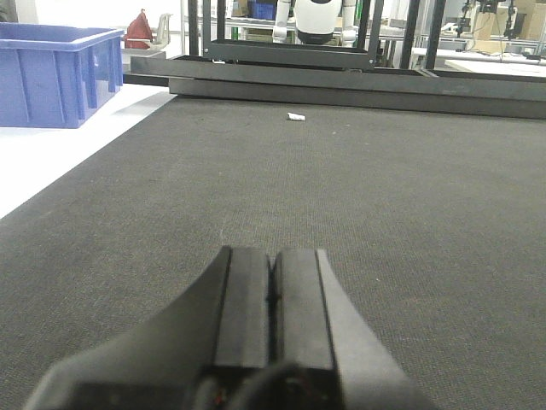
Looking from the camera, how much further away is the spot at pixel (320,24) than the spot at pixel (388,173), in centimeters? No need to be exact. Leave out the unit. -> 207
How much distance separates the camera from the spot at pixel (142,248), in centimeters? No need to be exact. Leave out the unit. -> 39
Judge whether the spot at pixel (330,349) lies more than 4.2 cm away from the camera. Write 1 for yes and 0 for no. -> 1
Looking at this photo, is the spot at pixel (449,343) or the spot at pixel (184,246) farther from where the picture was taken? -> spot at pixel (184,246)
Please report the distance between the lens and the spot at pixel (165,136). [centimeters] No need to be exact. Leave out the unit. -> 73
